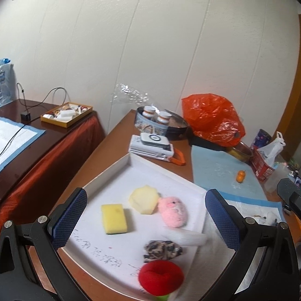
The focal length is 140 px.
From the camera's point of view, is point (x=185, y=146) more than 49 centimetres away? yes
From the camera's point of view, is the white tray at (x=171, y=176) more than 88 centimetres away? no
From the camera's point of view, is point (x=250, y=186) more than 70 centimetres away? no
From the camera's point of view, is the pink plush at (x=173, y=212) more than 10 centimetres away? yes
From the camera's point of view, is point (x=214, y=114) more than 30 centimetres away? yes
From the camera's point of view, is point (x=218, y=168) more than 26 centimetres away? yes
